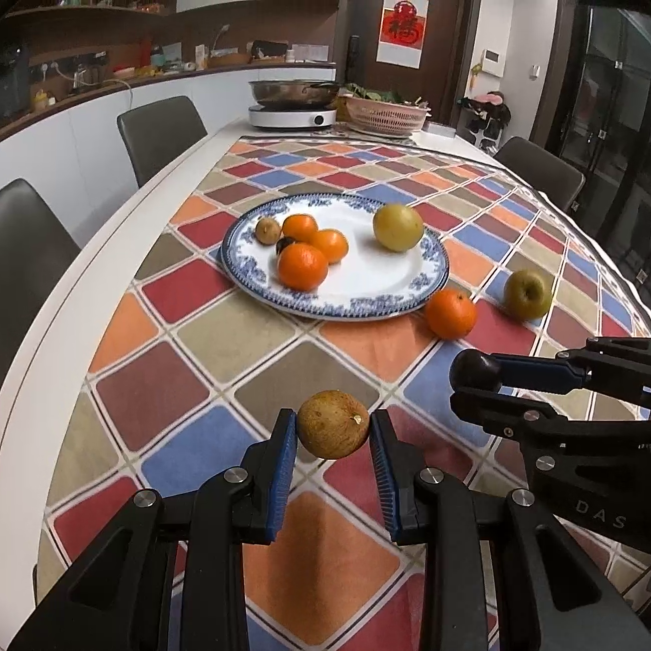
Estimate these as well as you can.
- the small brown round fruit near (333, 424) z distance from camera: 10.2 cm
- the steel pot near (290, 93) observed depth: 58.9 cm
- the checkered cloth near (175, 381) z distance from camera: 18.5 cm
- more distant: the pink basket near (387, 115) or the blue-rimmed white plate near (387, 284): the pink basket
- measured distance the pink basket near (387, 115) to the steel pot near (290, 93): 25.3 cm
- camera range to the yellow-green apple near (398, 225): 26.6 cm
